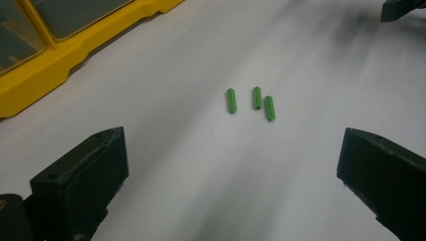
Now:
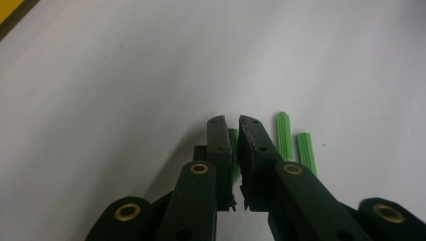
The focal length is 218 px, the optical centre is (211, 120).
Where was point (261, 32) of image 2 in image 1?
[245, 59]
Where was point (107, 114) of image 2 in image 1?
[156, 82]
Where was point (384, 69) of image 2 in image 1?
[313, 83]
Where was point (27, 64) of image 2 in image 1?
[117, 55]
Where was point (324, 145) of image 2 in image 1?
[276, 112]
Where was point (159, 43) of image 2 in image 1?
[189, 56]
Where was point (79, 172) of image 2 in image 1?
[136, 105]
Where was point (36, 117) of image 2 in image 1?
[117, 78]
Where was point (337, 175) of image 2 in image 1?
[283, 127]
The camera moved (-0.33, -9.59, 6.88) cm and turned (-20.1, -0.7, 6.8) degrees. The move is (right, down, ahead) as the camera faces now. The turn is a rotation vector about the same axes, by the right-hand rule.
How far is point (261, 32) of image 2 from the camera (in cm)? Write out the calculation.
Same point in image 1: (245, 59)
Lens distortion: small
Without the rotation = (245, 59) rotated by (20.1, 0.7, -6.8) degrees = (240, -42)
Disparity in y = -42 - 32 = -74 px
Pixels from centre = -42 - 120 = -162 px
Depth = (focal length × move down - pixels from centre × move ahead) / disparity = (218 × (-9.59) - (-162) × 6.88) / (-74) = (-2090.62 - (-1114.56)) / (-74) = -976.06 / (-74) = 13.2 cm
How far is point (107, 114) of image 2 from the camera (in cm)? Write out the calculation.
Same point in image 1: (156, 82)
Lens distortion: small
Without the rotation = (156, 82) rotated by (20.1, 0.7, -6.8) degrees = (142, 3)
Disparity in y = 3 - 114 = -111 px
Pixels from centre = 3 - 120 = -117 px
Depth = (focal length × move down - pixels from centre × move ahead) / disparity = (218 × (-9.59) - (-117) × 6.88) / (-111) = (-2090.62 - (-804.96)) / (-111) = -1285.66 / (-111) = 11.6 cm
